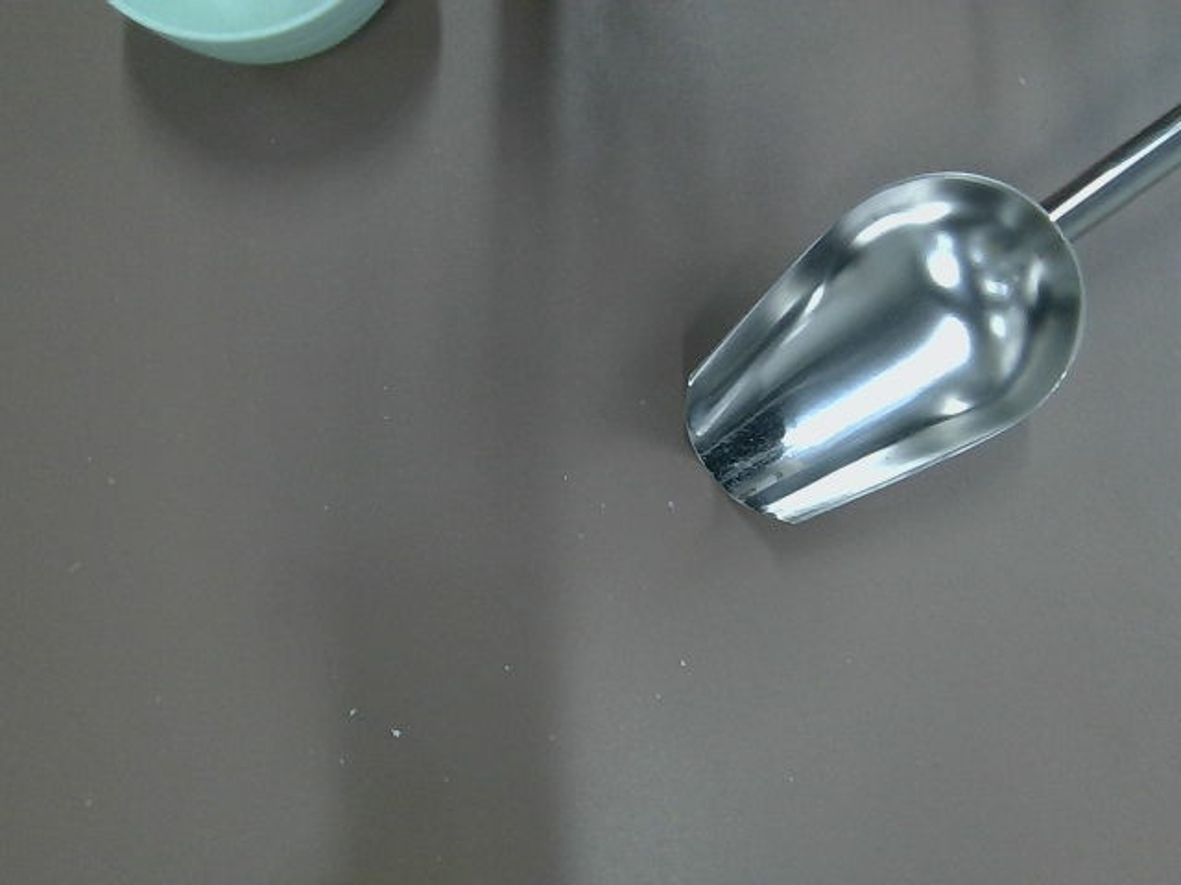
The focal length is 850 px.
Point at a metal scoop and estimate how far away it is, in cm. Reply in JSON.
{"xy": [925, 323], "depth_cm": 31.9}
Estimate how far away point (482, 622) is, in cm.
34.3
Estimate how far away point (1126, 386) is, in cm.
34.0
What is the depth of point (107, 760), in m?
0.345
